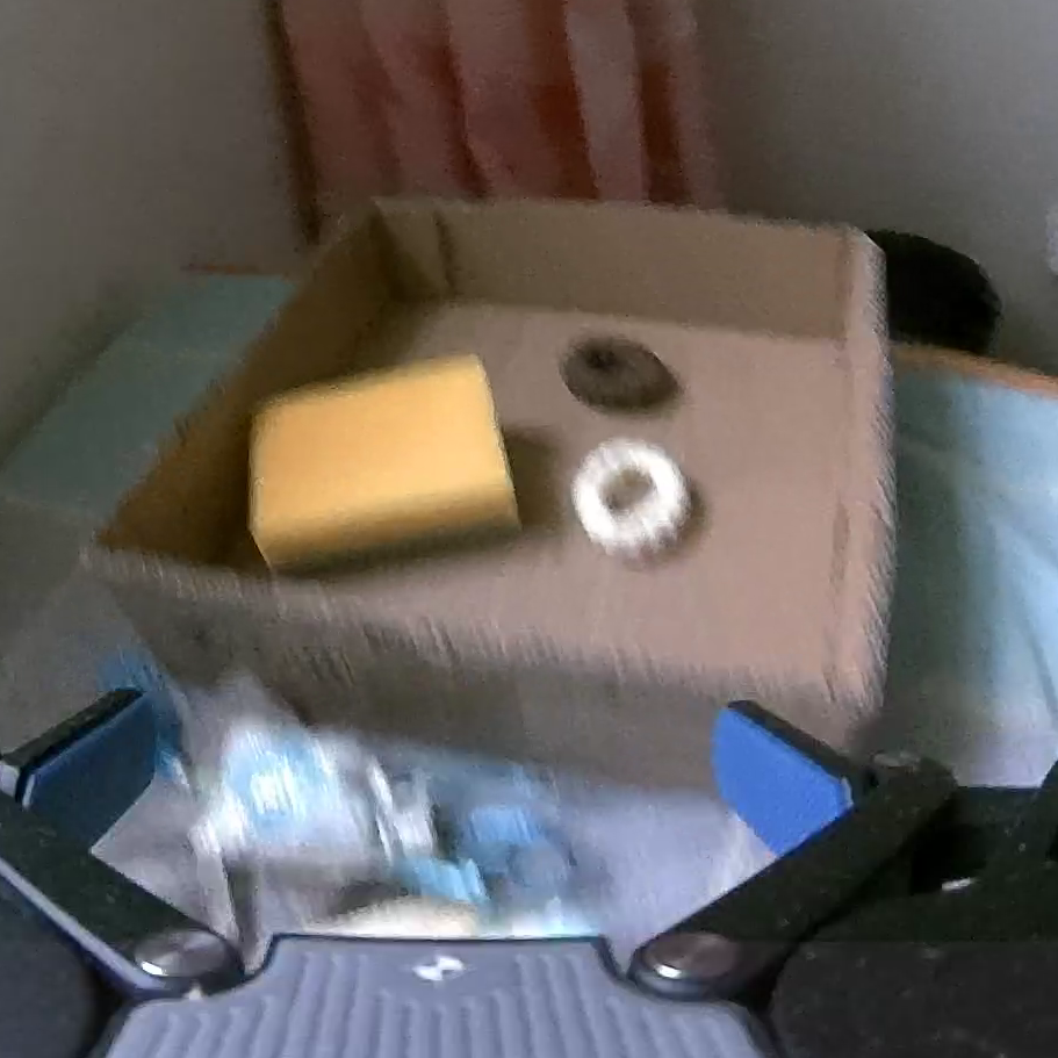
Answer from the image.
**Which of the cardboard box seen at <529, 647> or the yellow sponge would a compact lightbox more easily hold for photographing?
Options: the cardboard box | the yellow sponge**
the yellow sponge

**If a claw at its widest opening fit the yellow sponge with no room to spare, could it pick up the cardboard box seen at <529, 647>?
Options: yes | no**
no

